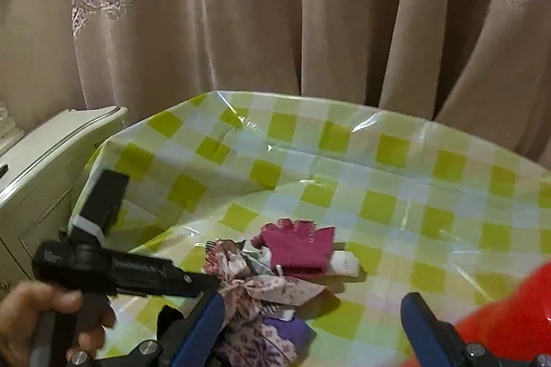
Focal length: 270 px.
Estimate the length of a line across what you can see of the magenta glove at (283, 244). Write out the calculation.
Physical size ≈ 12.3 cm
Edges: (251, 239), (333, 254)
Size in the image = √((333 - 251)² + (254 - 239)²) = 83 px
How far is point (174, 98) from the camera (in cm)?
57.7
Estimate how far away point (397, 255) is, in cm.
41.4
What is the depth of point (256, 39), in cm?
43.9
